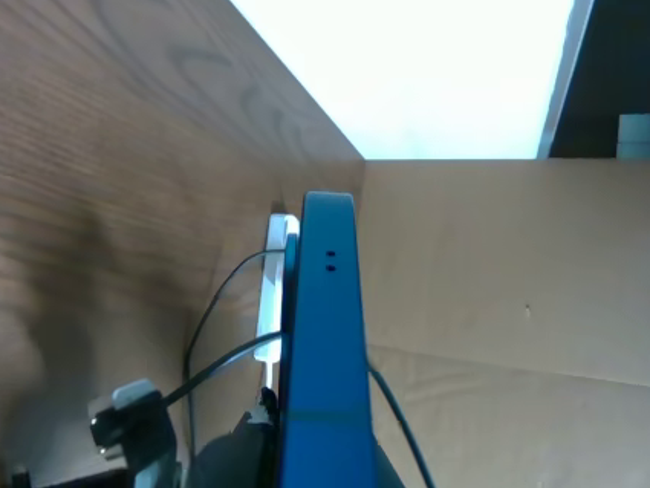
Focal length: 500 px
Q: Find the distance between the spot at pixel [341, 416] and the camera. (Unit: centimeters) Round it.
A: 7 cm
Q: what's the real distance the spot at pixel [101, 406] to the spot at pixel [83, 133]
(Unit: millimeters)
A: 208 mm
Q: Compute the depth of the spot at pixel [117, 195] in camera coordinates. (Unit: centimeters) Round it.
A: 42 cm
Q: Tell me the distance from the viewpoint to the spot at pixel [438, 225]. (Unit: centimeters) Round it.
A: 104 cm
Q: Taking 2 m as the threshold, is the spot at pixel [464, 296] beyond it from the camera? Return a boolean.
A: false
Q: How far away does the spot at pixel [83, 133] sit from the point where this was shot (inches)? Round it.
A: 15 in
